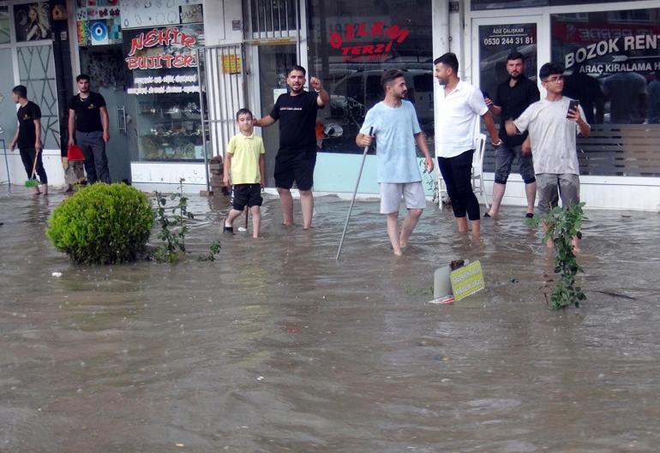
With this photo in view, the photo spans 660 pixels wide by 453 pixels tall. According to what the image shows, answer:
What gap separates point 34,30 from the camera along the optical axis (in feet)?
57.1

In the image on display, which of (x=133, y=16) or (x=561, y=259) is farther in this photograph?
(x=133, y=16)

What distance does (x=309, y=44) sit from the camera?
13867 mm

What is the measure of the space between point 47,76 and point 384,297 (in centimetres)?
1151

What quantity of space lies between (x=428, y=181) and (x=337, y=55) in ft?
7.48

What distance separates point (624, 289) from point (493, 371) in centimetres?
224

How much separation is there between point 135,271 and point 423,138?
3050mm

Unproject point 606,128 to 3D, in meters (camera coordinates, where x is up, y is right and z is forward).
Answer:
(1.17, 3.29, 11.62)

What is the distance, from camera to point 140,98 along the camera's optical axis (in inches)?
634

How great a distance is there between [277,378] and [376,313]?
1.59 meters

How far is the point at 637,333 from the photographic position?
6.42m

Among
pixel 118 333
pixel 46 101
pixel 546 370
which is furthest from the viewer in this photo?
pixel 46 101

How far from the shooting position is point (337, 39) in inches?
536

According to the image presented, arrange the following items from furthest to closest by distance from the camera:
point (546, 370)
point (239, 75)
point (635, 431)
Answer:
point (239, 75) > point (546, 370) > point (635, 431)

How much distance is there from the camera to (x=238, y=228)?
11.6 meters

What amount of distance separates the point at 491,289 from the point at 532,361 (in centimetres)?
190

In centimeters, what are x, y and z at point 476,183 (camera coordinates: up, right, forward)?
(55, 186, 1242)

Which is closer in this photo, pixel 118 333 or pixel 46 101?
pixel 118 333

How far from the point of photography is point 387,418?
518 cm

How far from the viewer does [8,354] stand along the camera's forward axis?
258 inches

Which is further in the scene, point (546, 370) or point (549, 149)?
point (549, 149)

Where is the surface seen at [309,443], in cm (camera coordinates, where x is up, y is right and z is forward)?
(-109, -10, 493)

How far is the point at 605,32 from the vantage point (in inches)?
449
